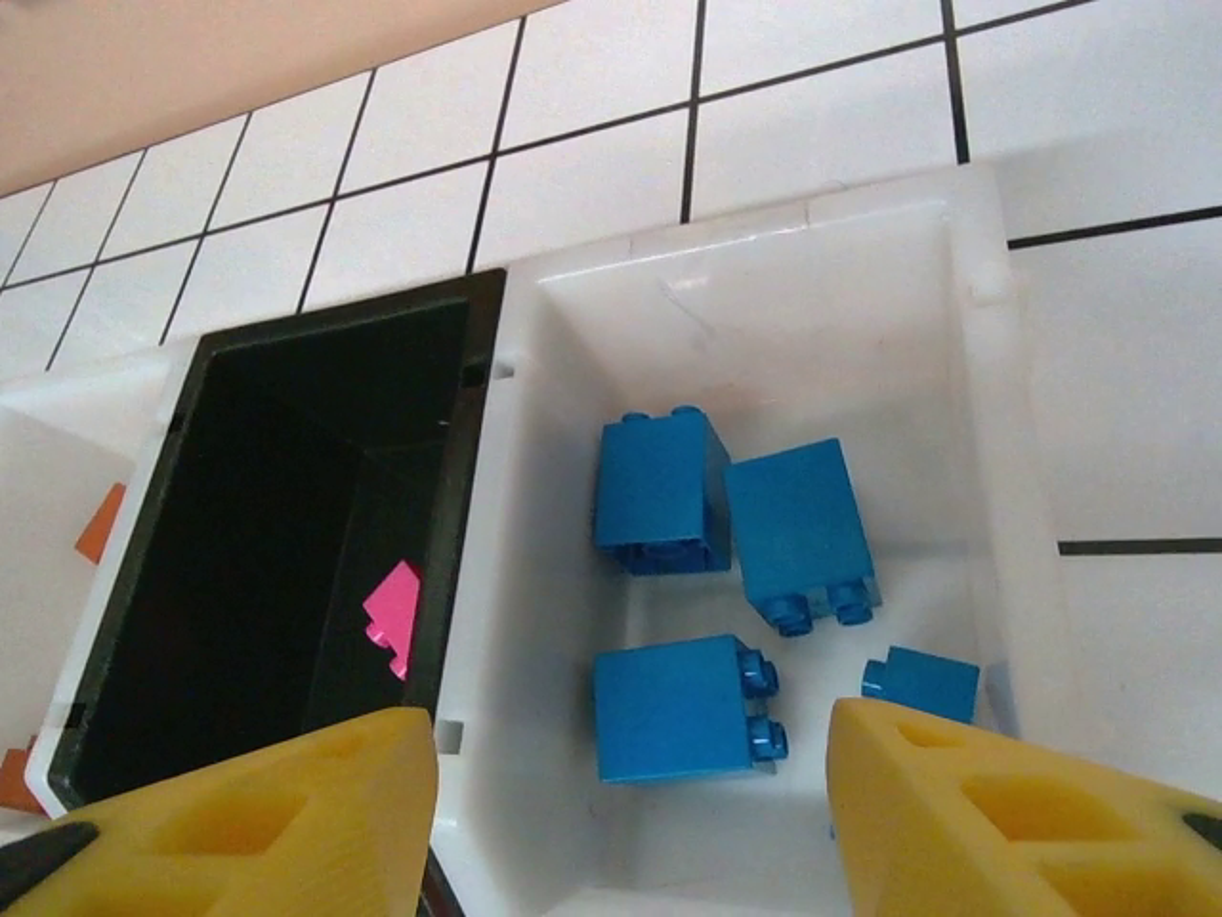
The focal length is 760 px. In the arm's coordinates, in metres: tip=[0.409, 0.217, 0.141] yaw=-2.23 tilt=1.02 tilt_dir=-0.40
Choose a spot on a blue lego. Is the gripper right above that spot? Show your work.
Blue lego: at (680, 707)
Going straight down, the gripper lands at: (813, 814)
Offset right in the picture ~ -0.024 m
Offset up in the picture ~ 0.023 m
Picture right, in the arm's axes = (cos(yaw), sin(yaw)) = (cos(-2.23), sin(-2.23)) = (-0.612, -0.790)
Picture up, in the arm's axes = (-sin(yaw), cos(yaw)) = (0.790, -0.612)
Move = offset right * picture right + offset up * picture up = -0.024 * (-0.612, -0.790) + 0.023 * (0.790, -0.612) = (0.033, 0.005) m
Goal = tip + move = (0.409, 0.217) + (0.033, 0.005) = (0.442, 0.222) m
Distance to move = sqrt(0.033**2 + 0.005**2) = 0.033 m
Lined up (within 0.02 m)? 0.033 >= 0.02, so no
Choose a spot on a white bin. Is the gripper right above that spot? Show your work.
White bin: at (850, 316)
Going straight down, the gripper lands at: (813, 814)
Offset right in the picture ~ 0.035 m
Offset up in the picture ~ 0.110 m
Picture right, in the arm's axes = (cos(yaw), sin(yaw)) = (cos(-2.23), sin(-2.23)) = (-0.612, -0.790)
Picture up, in the arm's axes = (-sin(yaw), cos(yaw)) = (0.790, -0.612)
Move = offset right * picture right + offset up * picture up = 0.035 * (-0.612, -0.790) + 0.110 * (0.790, -0.612) = (0.065, -0.095) m
Goal = tip + move = (0.409, 0.217) + (0.065, -0.095) = (0.474, 0.122) m
Distance to move = sqrt(0.065**2 + (-0.095)**2) = 0.115 m
Lined up (within 0.02 m)? 0.115 >= 0.02, so no
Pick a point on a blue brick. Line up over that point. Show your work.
Blue brick: at (659, 501)
Going straight down, the gripper lands at: (813, 814)
Offset right in the picture ~ -0.026 m
Offset up in the picture ~ 0.079 m
Picture right, in the arm's axes = (cos(yaw), sin(yaw)) = (cos(-2.23), sin(-2.23)) = (-0.612, -0.790)
Picture up, in the arm's axes = (-sin(yaw), cos(yaw)) = (0.790, -0.612)
Move = offset right * picture right + offset up * picture up = -0.026 * (-0.612, -0.790) + 0.079 * (0.790, -0.612) = (0.078, -0.028) m
Goal = tip + move = (0.409, 0.217) + (0.078, -0.028) = (0.487, 0.189) m
Distance to move = sqrt(0.078**2 + (-0.028)**2) = 0.083 m
Lined up to begin with (within 0.02 m)? 0.083 >= 0.02, so no
